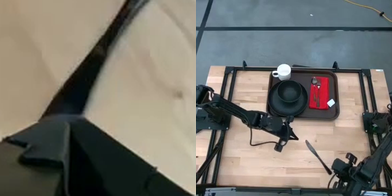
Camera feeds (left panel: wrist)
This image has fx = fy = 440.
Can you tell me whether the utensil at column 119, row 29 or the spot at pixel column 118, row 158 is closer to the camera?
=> Between the utensil at column 119, row 29 and the spot at pixel column 118, row 158, the lens is nearest to the spot at pixel column 118, row 158.
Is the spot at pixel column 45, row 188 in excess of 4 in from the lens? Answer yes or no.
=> No.
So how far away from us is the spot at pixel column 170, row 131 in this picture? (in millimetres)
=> From the viewpoint of this photo, the spot at pixel column 170, row 131 is 264 mm away.
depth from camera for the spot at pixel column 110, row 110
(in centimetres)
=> The spot at pixel column 110, row 110 has a depth from the camera of 27.1 cm.
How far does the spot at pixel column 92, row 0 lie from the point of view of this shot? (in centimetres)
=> From the lens, the spot at pixel column 92, row 0 is about 32.7 cm away.
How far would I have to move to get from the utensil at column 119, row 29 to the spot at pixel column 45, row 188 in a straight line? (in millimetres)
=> The direct distance between the utensil at column 119, row 29 and the spot at pixel column 45, row 188 works out to 254 mm.
